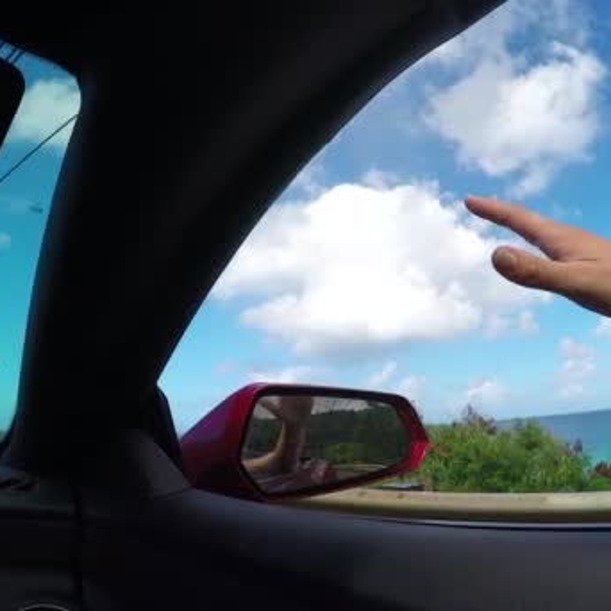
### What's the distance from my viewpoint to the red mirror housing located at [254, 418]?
Approximately 86.0cm.

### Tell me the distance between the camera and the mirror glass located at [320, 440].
Approximately 90.5cm.

